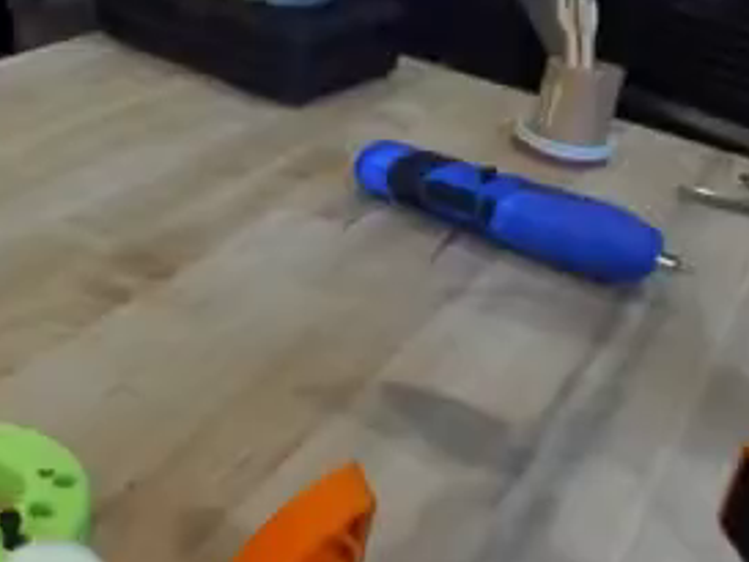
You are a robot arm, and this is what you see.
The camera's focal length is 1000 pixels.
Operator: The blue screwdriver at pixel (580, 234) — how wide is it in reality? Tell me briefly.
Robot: The blue screwdriver at pixel (580, 234) has a width of 4.5 cm.
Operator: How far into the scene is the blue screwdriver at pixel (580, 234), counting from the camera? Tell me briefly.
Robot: The range from the camera to the blue screwdriver at pixel (580, 234) is 61.2 cm.
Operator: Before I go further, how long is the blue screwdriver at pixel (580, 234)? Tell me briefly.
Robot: The estimated length of the blue screwdriver at pixel (580, 234) is 22.5 cm.
